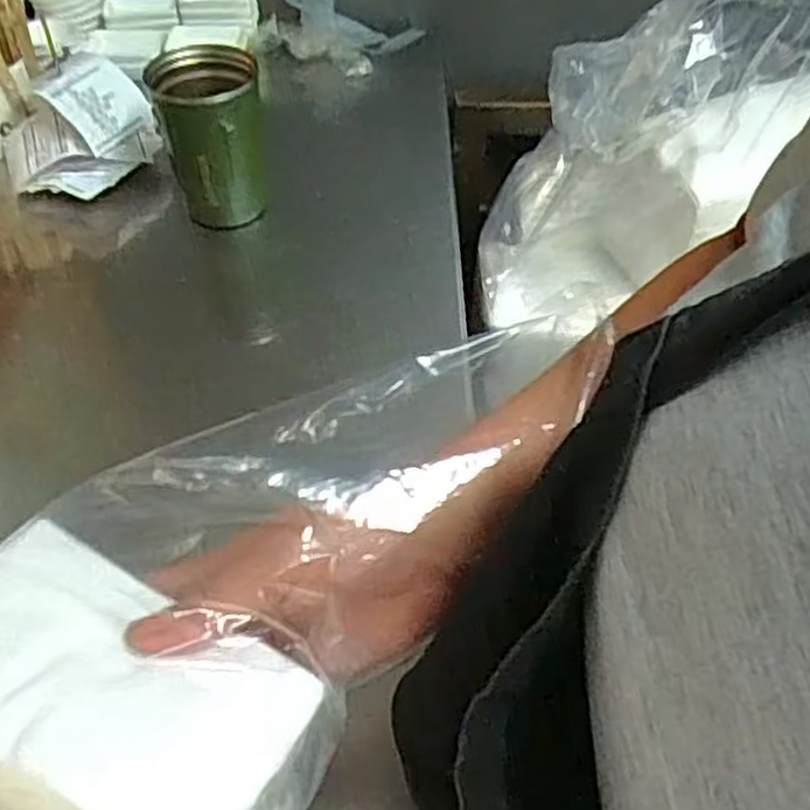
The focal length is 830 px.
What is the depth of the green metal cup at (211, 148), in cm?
68.8
